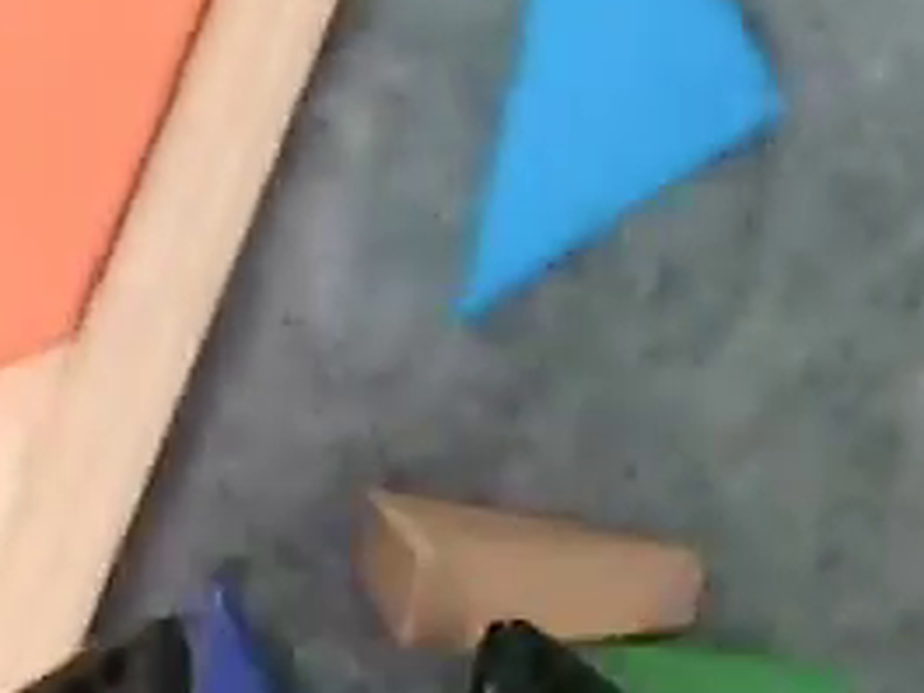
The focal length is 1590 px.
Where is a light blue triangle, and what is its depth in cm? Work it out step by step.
Position in the image: (642, 75)
Opposite edges: (520, 48), (780, 106)
Apparent span = sqrt((780 - 520)**2 + (106 - 48)**2) = 266 px
True span ~ 2.4 cm
Depth = focal length * true span / apparent span = 1590 * 2.4 / 266 = 14.3 cm
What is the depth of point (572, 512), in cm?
15.5
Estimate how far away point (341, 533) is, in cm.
15.5
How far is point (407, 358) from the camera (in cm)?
15.4
